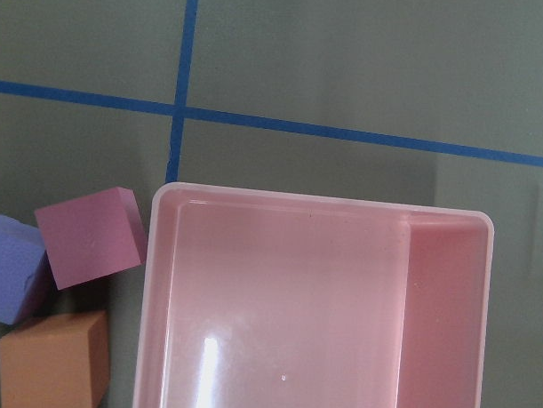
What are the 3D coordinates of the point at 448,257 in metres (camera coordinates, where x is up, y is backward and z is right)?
(-0.045, -0.349, 0.151)

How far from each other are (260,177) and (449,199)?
192mm

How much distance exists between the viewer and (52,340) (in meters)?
0.297

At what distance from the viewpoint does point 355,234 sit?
1.287 ft

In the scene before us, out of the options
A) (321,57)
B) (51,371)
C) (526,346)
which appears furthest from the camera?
(526,346)

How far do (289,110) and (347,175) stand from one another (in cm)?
8.3

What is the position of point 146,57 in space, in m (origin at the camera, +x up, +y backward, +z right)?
(0.130, -0.361, -0.111)

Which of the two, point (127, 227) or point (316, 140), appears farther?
point (316, 140)

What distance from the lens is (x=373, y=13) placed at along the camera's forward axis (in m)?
0.396

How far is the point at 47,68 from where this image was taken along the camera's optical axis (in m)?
0.348

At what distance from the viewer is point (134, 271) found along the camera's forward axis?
14.19 inches

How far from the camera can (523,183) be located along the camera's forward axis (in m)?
0.425

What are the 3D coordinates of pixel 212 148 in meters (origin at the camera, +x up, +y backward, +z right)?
(0.051, -0.371, -0.053)

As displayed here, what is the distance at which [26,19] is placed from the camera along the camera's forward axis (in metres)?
0.345

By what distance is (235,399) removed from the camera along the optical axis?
0.374m

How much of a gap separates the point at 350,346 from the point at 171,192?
0.761 ft

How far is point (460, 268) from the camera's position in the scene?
0.333 m

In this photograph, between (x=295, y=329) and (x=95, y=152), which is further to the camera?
(x=295, y=329)

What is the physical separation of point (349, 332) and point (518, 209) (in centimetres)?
21.8

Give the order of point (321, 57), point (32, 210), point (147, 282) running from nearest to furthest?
point (147, 282), point (32, 210), point (321, 57)

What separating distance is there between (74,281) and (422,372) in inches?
11.95

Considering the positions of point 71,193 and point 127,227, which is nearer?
point 127,227

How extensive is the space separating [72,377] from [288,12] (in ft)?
1.164
